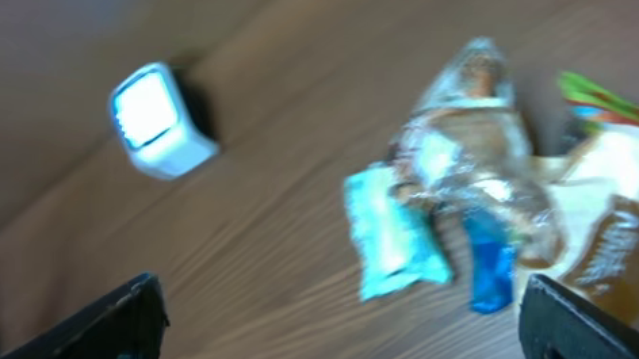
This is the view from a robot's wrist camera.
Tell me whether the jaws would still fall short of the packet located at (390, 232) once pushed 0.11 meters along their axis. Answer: yep
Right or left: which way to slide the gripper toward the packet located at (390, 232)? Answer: right
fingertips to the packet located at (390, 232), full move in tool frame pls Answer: right by 0.042 meters, down by 0.159 meters, forward by 0.236 meters
